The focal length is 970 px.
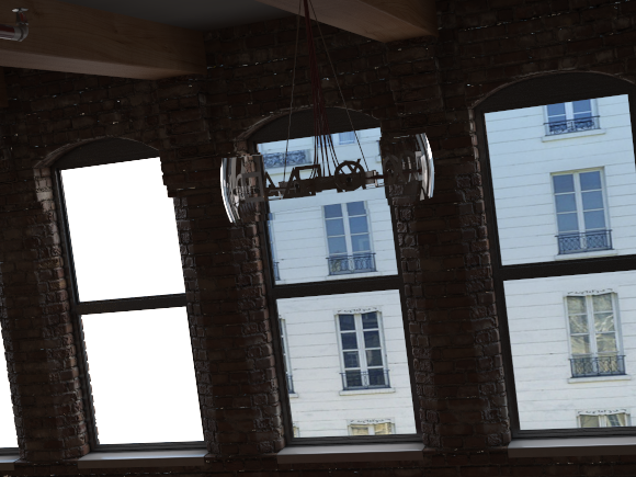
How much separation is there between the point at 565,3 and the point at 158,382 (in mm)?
3583

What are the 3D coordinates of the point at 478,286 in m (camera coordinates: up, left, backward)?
(-0.28, -0.95, -5.73)

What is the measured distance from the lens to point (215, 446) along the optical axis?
638cm

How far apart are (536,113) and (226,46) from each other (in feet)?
6.32

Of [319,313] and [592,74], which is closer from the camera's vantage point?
[592,74]

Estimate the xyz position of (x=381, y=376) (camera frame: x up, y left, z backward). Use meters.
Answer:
(-0.87, -0.40, -6.13)

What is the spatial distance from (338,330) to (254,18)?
201 centimetres

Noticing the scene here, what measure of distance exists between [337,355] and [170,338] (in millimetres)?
1172

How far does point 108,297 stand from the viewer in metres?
6.70

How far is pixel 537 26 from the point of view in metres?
5.39

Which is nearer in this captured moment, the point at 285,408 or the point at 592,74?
the point at 592,74

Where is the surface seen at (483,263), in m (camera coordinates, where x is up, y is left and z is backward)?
(-0.15, -0.98, -5.73)

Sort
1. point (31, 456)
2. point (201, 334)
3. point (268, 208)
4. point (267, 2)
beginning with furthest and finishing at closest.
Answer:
1. point (31, 456)
2. point (201, 334)
3. point (267, 2)
4. point (268, 208)

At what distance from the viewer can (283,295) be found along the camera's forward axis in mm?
6258

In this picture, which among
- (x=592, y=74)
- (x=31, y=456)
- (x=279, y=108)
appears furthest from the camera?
(x=31, y=456)

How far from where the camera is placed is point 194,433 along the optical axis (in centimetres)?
658

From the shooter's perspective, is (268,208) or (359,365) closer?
(268,208)

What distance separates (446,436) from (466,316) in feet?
2.47

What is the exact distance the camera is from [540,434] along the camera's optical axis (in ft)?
19.2

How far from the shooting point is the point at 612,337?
5658 millimetres

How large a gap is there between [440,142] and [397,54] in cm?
57

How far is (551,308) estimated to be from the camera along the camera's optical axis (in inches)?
226

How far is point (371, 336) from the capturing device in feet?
20.1
